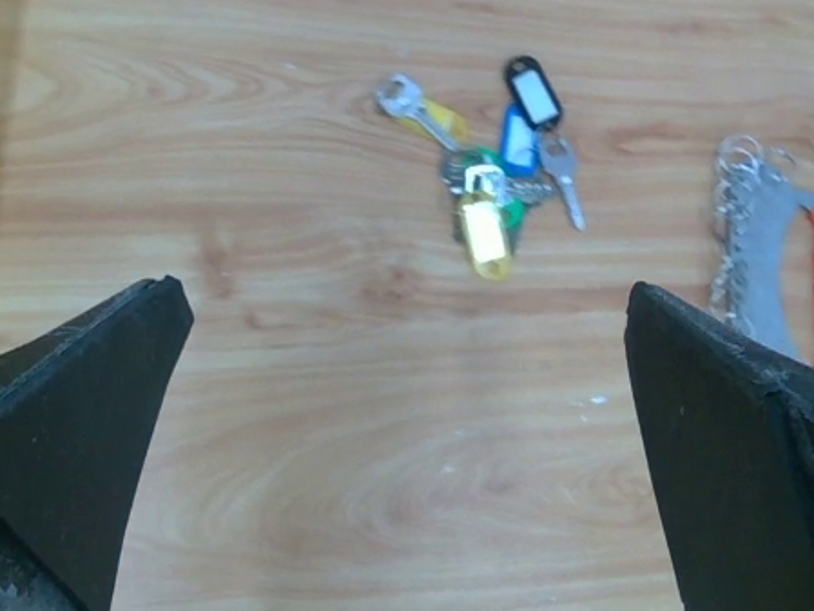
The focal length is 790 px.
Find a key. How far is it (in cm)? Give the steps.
Pixel: (559, 164)
Endpoints: (544, 133), (583, 211)
Size in the image = √((583 − 544)² + (211 − 133)²) = 87 px
Physical size ≈ 5.0 cm
Distance from the camera = focal length × physical size / size in the image = 790 × 5.0 / 87 = 45.4 cm
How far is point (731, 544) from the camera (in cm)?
9.8
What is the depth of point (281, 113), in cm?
41.9
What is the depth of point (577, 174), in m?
0.45
